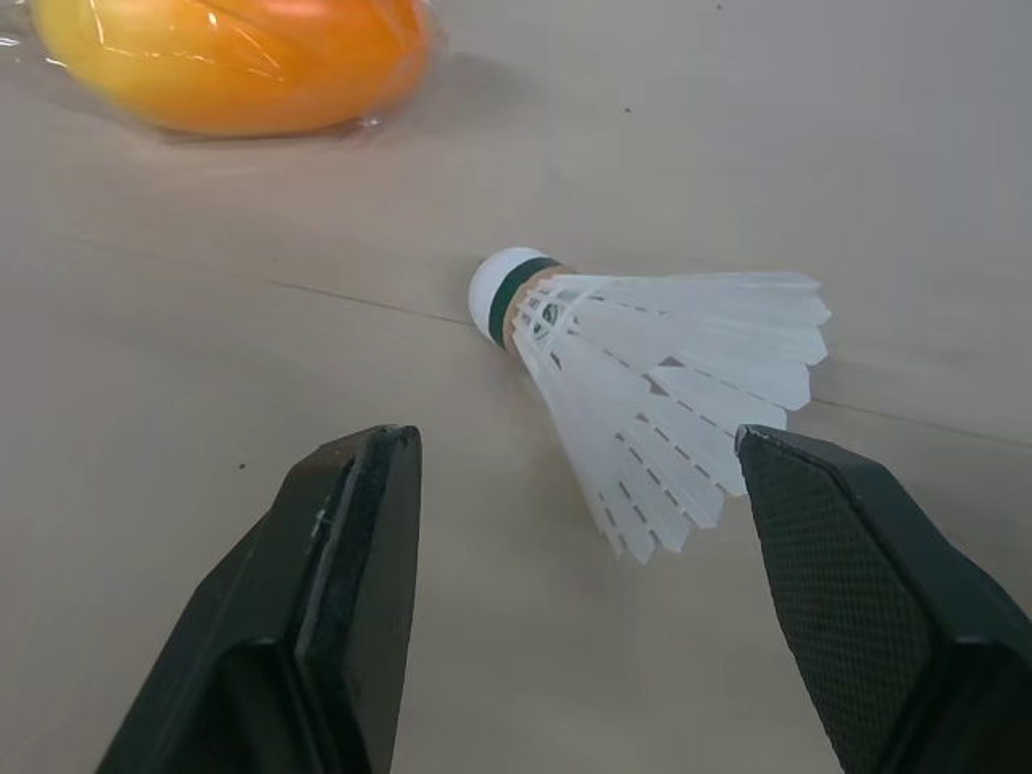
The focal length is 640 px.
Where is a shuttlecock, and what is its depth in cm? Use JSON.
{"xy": [650, 370], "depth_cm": 13.6}
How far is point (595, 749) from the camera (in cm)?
7.7
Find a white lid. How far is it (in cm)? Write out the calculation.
Pixel: (492, 273)
Edge pixels: (474, 321), (523, 247)
Size in the image = sqrt((523 - 474)^2 + (321 - 247)^2) = 89 px
True size: about 2.1 cm
Distance = focal length * true size / size in the image = 640 * 2.1 / 89 = 15.1 cm
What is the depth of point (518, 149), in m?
0.189
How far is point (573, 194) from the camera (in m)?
0.178
